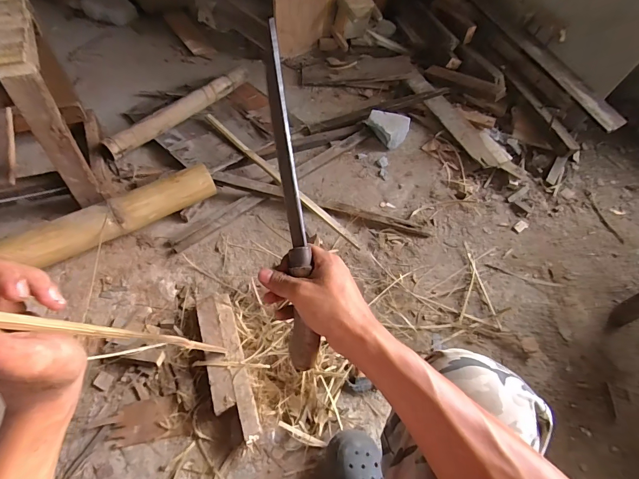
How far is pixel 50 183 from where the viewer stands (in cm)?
85.2

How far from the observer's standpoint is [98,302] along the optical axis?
2.647 ft

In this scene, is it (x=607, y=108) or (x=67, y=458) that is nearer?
(x=67, y=458)

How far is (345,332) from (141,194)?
72.2 cm

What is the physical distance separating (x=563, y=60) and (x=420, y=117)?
1.731ft

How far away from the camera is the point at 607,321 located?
35.11 inches

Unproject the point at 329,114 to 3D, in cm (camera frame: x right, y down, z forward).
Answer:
(3.8, -47.1, 129.5)

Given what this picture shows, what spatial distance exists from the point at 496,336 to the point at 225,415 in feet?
2.175

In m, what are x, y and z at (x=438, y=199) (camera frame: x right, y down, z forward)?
(0.369, -0.125, 1.064)

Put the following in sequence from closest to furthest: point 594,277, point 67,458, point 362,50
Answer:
1. point 67,458
2. point 594,277
3. point 362,50

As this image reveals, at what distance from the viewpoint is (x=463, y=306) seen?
2.912ft

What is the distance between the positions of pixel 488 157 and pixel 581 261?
39.5 centimetres

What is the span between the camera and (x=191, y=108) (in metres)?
1.126

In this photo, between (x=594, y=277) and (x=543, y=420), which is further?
(x=594, y=277)

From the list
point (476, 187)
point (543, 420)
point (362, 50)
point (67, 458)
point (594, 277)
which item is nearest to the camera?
point (543, 420)

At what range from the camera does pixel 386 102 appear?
123.7cm

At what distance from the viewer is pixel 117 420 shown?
2.319ft

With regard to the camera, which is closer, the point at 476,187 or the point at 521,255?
the point at 521,255

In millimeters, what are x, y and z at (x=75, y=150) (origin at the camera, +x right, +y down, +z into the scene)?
(-562, -205, 791)

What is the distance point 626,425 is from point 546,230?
1.666 ft

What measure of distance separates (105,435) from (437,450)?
0.701 m

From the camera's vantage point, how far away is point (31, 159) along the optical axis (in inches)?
39.73

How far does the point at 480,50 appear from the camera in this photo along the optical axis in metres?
1.313
